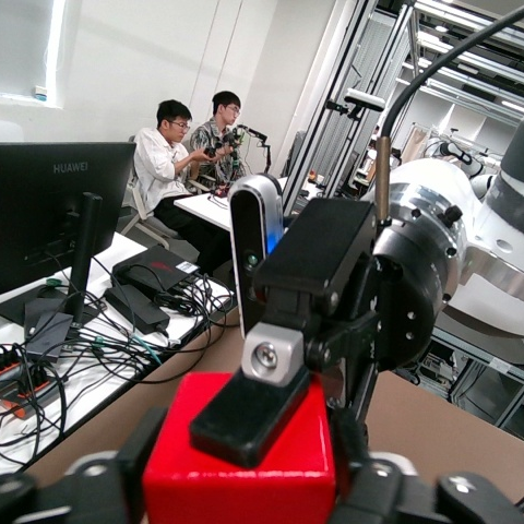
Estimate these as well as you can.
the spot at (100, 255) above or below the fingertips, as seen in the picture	Above
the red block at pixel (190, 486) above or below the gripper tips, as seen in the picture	Below
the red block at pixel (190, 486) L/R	Left
